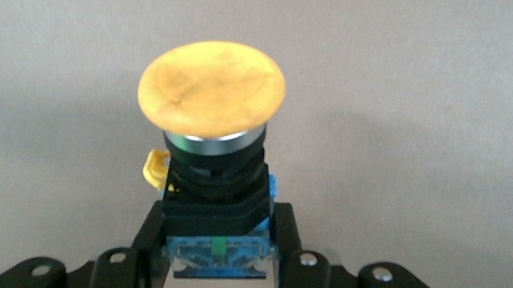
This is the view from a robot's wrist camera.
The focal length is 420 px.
How wide is the button, for grasping purposes?
Approximately 37 mm.
